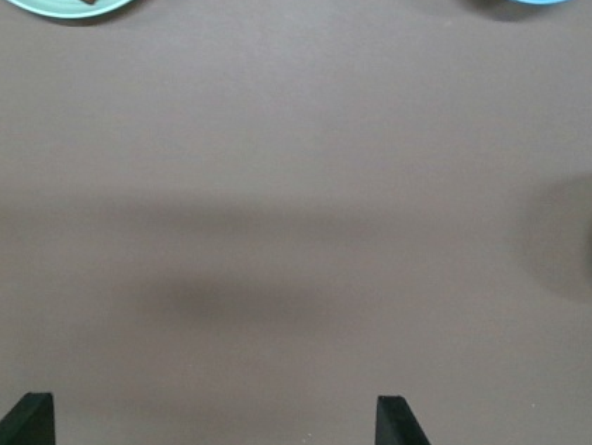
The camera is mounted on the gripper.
<question>I'd like the distance from the camera to the spot at pixel (203, 289).</question>
<answer>53.6 centimeters.</answer>
<question>What's the straight distance from the spot at pixel (539, 297) over to the spot at pixel (190, 427)?</question>
<answer>38.1 centimeters.</answer>
<question>What's the distance to the spot at pixel (317, 175) from the camera position?</question>
<answer>52.1 centimeters.</answer>
<question>Range to the spot at pixel (467, 40)?</question>
<answer>50.6 centimeters.</answer>
<question>What's the distance to the spot at pixel (539, 297) from the camera position?</question>
<answer>57.1 centimeters.</answer>
